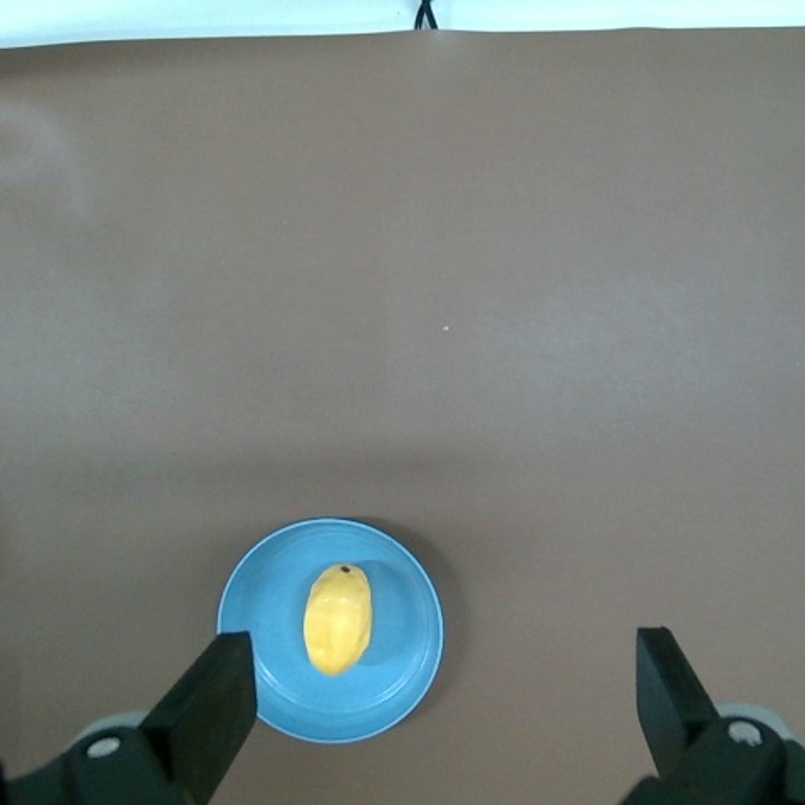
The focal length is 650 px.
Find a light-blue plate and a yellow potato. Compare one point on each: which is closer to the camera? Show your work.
Light-blue plate: pixel (319, 708), depth ≈ 57.9 cm
Yellow potato: pixel (337, 624), depth ≈ 51.8 cm
Compare the depths: 51.8 < 57.9
Closer: yellow potato
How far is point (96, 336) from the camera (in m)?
0.59
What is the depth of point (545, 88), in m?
0.57
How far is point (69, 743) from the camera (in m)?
0.59
